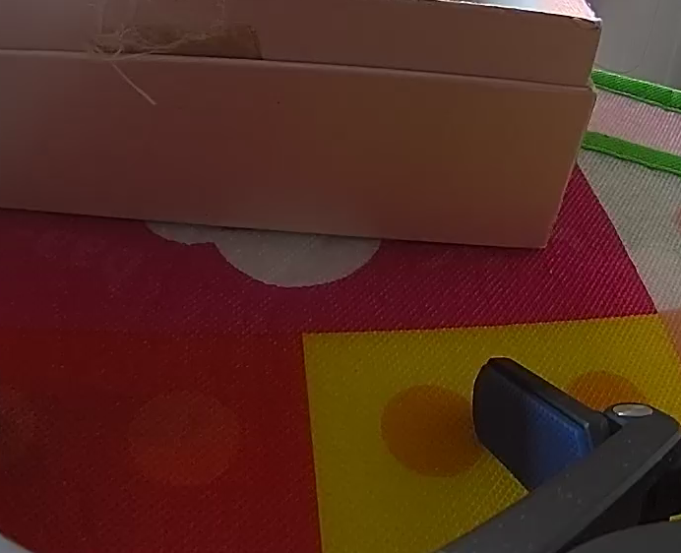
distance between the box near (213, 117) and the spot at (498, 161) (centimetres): 7.2
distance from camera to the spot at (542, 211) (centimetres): 19.3
